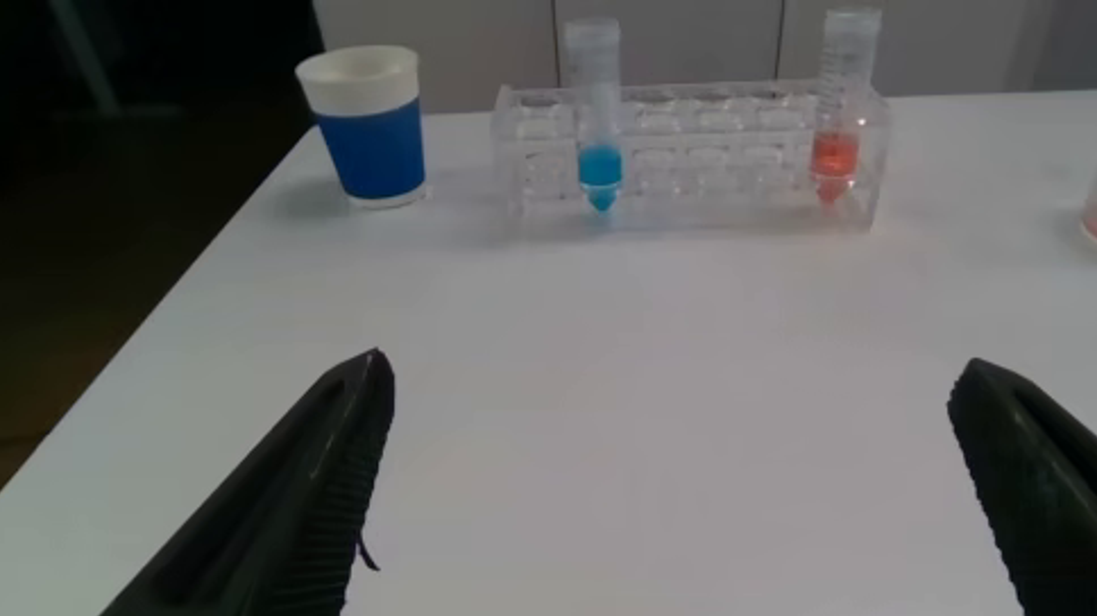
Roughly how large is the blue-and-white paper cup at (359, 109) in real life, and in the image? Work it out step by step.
Physical span ≈ 10.5 cm
Endpoints: (355, 49), (367, 205)
Apparent span = √((367 − 355)² + (205 − 49)²) = 156 px
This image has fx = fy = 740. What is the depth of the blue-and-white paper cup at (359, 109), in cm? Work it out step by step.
Distance = focal length × physical span / apparent span = 740 × 10.5 / 156 = 49.8 cm
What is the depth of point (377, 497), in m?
0.309
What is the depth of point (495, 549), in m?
0.286
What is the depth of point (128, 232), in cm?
220.9
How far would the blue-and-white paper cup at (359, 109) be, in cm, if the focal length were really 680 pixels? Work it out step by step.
Distance = focal length × physical span / apparent span = 680 × 10.5 / 156 = 45.8 cm
